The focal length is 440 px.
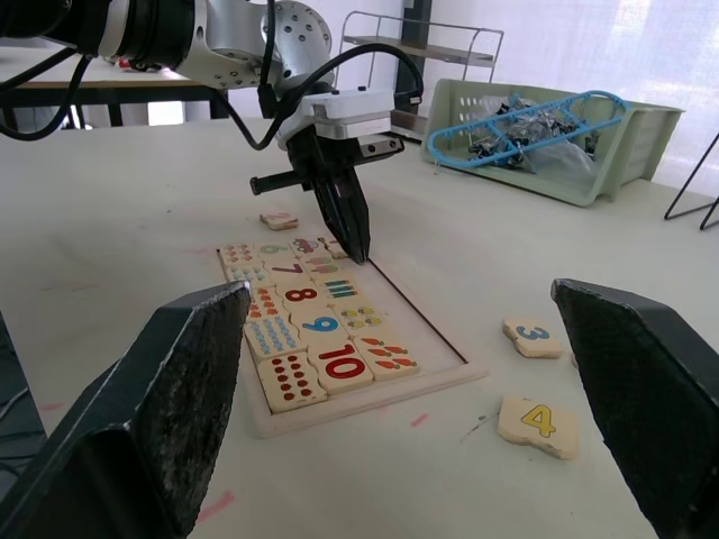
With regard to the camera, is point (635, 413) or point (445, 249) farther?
point (445, 249)

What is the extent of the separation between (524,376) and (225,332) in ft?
0.66

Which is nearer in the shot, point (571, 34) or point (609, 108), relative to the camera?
point (609, 108)

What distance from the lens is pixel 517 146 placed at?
1.952ft

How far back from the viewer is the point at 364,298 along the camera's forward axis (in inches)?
11.80

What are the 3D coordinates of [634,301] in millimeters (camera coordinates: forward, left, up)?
(79, -50, -6)

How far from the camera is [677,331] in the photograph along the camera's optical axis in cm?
7.0

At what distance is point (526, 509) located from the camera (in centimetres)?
17.4

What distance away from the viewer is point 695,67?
2.178 feet

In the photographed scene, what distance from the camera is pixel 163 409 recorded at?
62 mm

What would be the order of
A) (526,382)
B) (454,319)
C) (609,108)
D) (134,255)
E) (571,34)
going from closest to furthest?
(526,382), (454,319), (134,255), (609,108), (571,34)

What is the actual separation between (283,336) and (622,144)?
461 mm

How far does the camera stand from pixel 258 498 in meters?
0.17

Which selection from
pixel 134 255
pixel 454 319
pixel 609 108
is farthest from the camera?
pixel 609 108

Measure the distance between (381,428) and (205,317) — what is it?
0.492 ft

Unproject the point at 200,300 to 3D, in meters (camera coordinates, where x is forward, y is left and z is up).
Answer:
(0.082, 0.029, -0.006)

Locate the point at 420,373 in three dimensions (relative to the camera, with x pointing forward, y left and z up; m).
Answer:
(0.241, -0.034, -0.058)

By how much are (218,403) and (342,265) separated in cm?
26.0

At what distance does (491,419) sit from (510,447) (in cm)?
1.7

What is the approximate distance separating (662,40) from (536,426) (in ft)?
2.49

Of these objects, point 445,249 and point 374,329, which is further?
point 445,249

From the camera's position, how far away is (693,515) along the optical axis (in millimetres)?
61

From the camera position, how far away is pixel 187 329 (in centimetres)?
7.1
